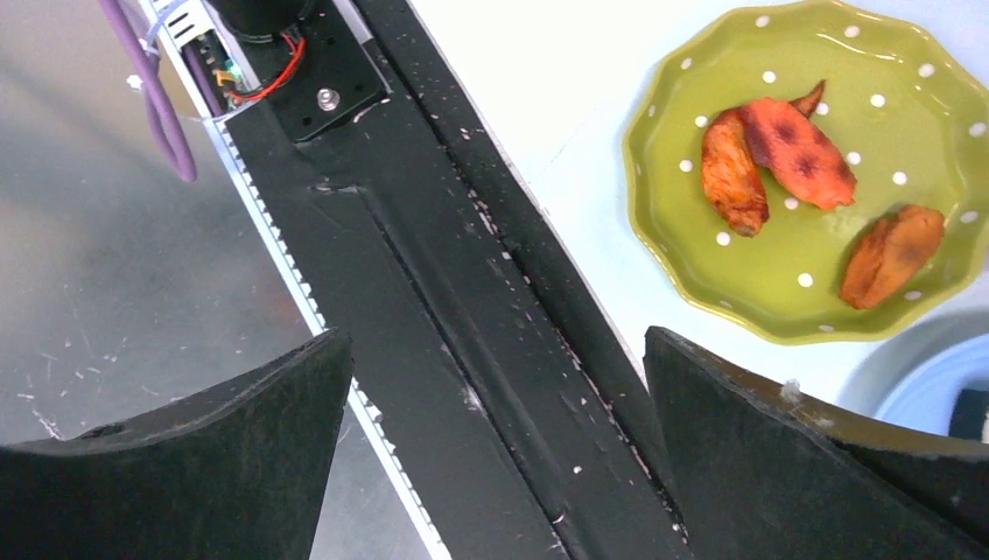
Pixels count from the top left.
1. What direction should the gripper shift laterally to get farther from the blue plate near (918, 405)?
left
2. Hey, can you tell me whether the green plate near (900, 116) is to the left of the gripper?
no
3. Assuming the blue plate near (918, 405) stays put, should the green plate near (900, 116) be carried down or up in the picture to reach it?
down
